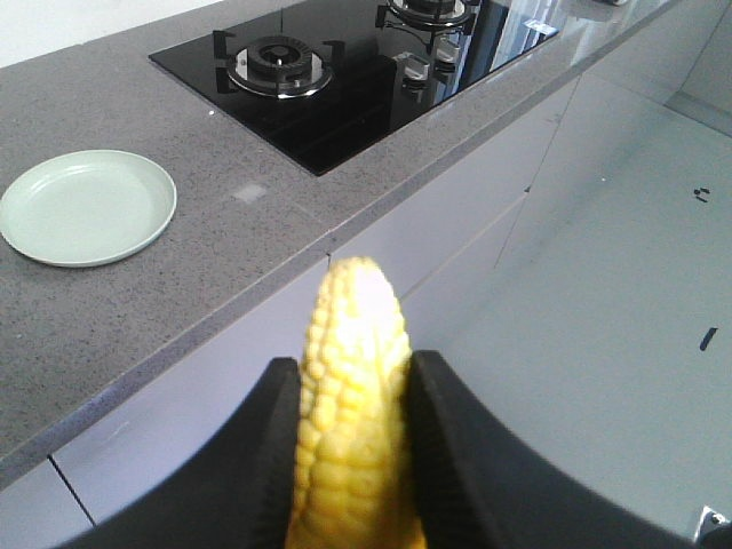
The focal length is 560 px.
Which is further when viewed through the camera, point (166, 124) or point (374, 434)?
point (166, 124)

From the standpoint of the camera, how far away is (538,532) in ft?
0.199

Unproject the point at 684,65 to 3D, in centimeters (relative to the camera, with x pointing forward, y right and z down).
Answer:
(217.2, 125.5, -70.5)

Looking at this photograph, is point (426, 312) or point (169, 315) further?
point (426, 312)

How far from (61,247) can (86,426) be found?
8.23 inches

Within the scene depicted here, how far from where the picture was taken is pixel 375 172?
797mm

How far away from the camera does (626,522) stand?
0.210 feet

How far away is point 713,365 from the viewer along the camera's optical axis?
5.337 ft

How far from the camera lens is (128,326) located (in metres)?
0.588

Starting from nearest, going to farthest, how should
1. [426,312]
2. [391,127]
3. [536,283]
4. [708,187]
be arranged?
[391,127], [426,312], [536,283], [708,187]

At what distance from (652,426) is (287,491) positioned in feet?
5.394

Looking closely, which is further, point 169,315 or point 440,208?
point 440,208

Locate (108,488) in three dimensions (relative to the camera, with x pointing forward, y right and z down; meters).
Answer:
(0.655, -0.283, 0.274)

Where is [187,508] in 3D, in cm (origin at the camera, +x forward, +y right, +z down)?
(6.6, -1.9, 3.0)

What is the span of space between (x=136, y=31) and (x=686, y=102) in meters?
2.388

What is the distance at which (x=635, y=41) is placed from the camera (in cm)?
134.8

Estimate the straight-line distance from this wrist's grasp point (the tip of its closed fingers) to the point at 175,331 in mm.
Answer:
508

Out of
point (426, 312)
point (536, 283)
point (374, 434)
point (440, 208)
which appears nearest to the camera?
point (374, 434)

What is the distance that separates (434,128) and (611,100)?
86.2cm

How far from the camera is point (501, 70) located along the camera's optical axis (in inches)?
40.60

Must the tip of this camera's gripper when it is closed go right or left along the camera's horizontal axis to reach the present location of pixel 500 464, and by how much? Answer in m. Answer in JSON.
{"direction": "right", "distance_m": 0.019}

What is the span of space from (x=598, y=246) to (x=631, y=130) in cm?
45.9

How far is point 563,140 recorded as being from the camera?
1.368 meters

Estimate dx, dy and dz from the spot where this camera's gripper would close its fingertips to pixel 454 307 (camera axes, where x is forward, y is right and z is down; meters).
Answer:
(1.361, 0.261, 0.118)

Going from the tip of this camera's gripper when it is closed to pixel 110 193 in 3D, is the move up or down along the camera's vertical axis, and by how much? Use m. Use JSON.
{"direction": "up", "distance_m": 0.101}

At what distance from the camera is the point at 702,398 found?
1.548m

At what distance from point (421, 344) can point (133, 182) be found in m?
0.904
